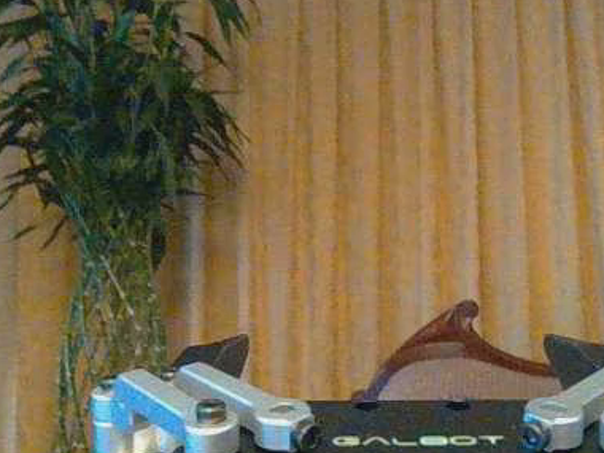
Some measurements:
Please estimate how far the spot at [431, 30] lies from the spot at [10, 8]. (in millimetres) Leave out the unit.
1561
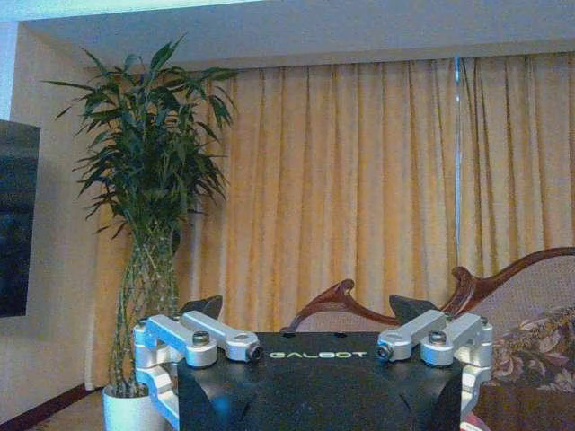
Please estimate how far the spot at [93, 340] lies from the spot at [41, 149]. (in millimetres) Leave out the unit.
1351
